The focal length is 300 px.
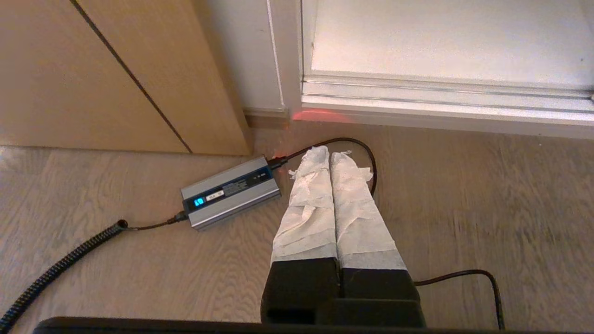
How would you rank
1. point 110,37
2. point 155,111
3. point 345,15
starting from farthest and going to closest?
point 345,15 → point 155,111 → point 110,37

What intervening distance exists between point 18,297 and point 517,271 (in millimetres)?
1171

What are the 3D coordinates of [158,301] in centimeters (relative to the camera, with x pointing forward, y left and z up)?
(69.2, 32.2, -30.2)

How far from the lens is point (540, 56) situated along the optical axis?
32.77 inches

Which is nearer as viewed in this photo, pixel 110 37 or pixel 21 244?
pixel 110 37

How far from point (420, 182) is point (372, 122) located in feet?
0.695

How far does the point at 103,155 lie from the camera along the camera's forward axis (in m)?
0.855

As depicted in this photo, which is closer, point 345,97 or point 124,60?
point 124,60

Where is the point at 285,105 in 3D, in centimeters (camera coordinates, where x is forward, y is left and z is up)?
(82.3, 3.1, 17.7)

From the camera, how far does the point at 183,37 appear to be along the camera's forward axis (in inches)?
18.21

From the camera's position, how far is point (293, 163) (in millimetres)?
806

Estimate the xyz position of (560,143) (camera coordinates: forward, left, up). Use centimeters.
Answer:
(81.5, -72.1, 7.5)

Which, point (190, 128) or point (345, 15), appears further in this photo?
point (345, 15)

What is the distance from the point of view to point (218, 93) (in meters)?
0.582

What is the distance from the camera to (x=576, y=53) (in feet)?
2.715

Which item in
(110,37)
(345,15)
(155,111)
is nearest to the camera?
(110,37)

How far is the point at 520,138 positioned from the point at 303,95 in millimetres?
612

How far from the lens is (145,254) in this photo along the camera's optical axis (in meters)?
0.735

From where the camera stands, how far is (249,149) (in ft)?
2.609

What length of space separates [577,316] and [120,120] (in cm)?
109.8

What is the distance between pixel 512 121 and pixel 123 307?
1076 mm

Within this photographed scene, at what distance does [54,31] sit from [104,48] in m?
0.069

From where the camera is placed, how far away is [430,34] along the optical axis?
0.882 m
